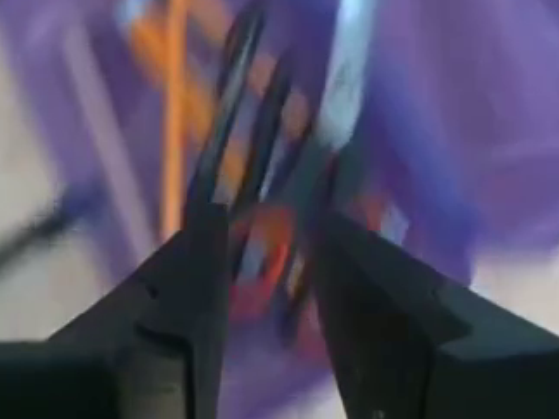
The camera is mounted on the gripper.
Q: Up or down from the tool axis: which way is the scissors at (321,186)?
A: Go down.
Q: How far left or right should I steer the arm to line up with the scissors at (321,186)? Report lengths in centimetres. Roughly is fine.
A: 4 centimetres to the right, more or less.
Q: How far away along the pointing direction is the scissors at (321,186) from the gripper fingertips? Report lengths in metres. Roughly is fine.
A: 0.13 metres ahead.
